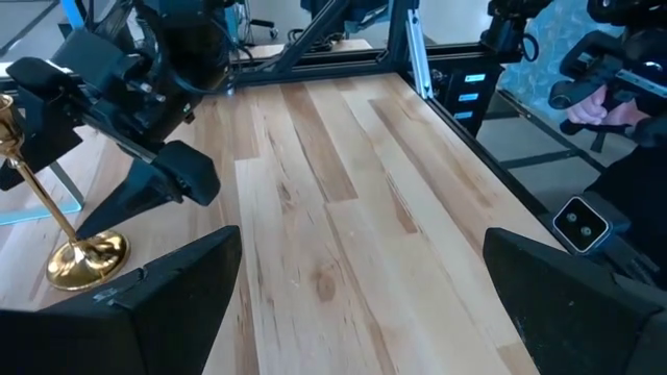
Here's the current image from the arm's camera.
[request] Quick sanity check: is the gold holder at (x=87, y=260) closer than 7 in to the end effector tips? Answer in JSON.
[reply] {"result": false}
